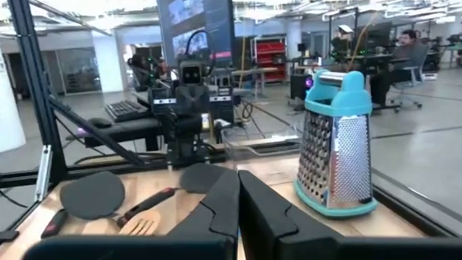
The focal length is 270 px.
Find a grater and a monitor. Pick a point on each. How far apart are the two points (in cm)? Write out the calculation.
Grater: at (336, 142), depth: about 45.2 cm
Monitor: at (194, 20), depth: about 113.7 cm
Difference across the image: about 57.6 cm
Depth difference = 113.7 - 45.2 = 68.5 cm
Total distance = sqrt(difference across the image^2 + depth difference^2) = sqrt(57.6^2 + 68.5^2) = 89.5 cm
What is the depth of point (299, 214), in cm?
6.7
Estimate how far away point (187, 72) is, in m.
0.611
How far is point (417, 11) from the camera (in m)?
5.076
